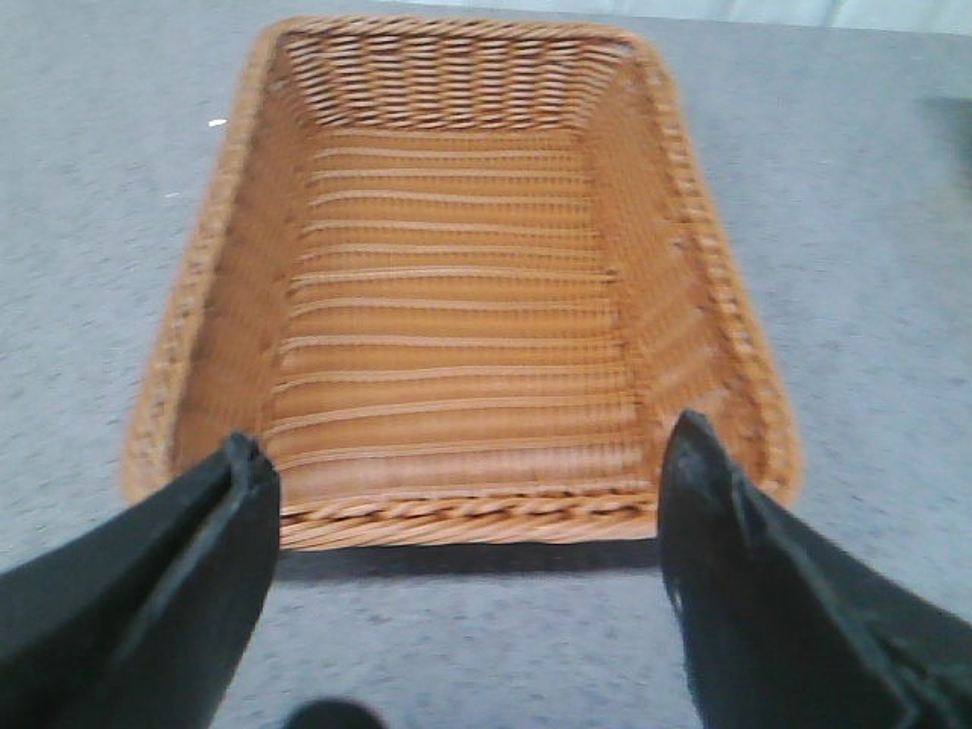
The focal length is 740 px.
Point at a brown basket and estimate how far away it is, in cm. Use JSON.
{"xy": [457, 289], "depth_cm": 39.6}
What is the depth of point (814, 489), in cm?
34.4
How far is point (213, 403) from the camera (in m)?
0.296
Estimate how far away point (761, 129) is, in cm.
54.1
